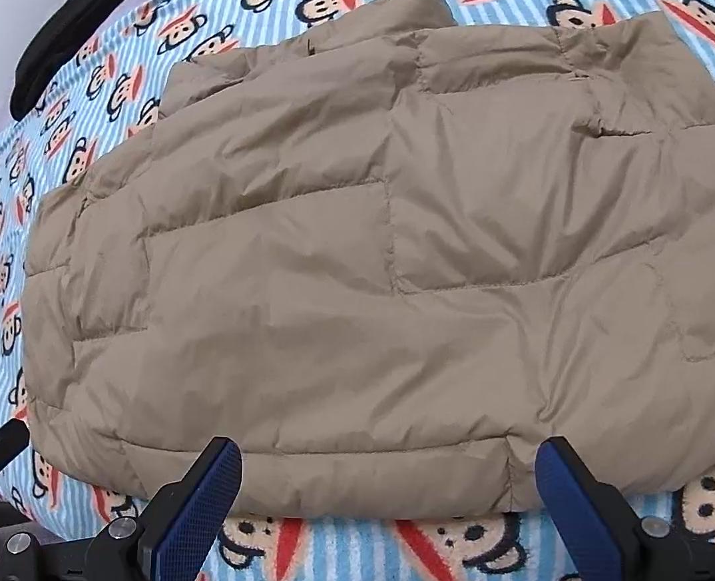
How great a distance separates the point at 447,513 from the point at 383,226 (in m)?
0.131

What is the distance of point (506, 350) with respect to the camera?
6.20 inches

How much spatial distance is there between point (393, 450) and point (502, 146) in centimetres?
14.5

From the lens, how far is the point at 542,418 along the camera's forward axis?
139 mm

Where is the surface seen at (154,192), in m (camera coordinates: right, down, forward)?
(-0.123, -0.062, 0.224)

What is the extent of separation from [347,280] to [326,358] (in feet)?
0.117

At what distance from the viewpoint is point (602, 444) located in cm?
12.5

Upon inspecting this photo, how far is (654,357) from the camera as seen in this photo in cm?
12.8

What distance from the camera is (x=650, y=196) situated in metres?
0.147

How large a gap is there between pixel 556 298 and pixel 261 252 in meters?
0.136

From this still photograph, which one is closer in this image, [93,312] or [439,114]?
[439,114]

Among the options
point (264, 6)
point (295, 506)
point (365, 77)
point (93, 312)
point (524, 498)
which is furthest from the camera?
point (264, 6)

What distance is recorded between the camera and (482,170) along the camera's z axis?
17.6 cm

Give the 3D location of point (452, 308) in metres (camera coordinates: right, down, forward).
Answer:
(0.040, 0.007, 0.171)

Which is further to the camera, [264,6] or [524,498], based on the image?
[264,6]

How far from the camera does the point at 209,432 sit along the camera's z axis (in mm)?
184

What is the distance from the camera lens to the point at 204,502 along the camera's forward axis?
8.6cm

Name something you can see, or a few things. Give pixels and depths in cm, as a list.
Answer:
- jacket (397, 250): 18.1 cm
